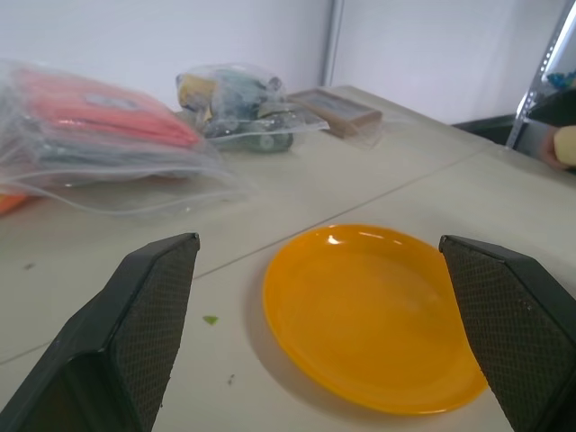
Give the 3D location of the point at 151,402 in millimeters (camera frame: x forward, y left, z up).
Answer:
(69, 27, -36)

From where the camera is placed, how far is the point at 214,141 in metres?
0.509

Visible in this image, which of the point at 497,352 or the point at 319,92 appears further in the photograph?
the point at 319,92

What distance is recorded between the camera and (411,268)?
0.362m

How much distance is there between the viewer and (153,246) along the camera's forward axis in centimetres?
8.7

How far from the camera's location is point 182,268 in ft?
0.292

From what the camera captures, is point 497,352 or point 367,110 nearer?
point 497,352

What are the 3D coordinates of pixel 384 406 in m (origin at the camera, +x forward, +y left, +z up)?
(0.231, -0.063, -0.124)

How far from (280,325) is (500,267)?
0.229 metres

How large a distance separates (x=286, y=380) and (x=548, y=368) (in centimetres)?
22.0

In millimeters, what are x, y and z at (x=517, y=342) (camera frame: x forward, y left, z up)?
(70, -46, -25)

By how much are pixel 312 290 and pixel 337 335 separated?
5.2 centimetres

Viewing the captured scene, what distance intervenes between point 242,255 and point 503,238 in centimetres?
32.7

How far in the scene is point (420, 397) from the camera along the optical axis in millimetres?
243

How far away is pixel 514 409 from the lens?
7.0 centimetres

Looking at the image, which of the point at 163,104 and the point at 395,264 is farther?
the point at 163,104

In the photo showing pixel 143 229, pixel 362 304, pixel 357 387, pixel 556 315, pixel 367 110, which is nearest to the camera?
pixel 556 315

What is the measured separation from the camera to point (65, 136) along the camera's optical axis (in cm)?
37.7

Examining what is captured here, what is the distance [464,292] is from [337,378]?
186mm

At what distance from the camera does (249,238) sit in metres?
0.388

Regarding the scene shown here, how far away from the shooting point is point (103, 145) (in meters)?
0.372

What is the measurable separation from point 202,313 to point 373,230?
0.198 metres

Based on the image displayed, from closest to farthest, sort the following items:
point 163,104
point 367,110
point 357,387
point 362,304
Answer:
point 357,387 → point 362,304 → point 163,104 → point 367,110
